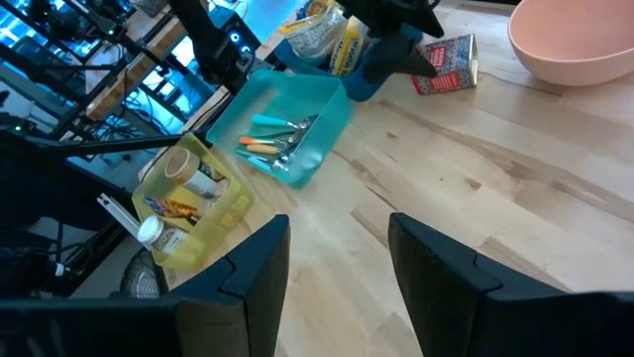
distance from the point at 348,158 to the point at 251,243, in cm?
43.3 cm
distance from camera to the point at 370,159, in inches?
19.0 in
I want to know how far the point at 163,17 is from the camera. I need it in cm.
160.0 cm
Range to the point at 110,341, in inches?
1.4 in
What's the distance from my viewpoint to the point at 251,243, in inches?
3.3 in
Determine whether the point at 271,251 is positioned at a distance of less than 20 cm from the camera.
yes
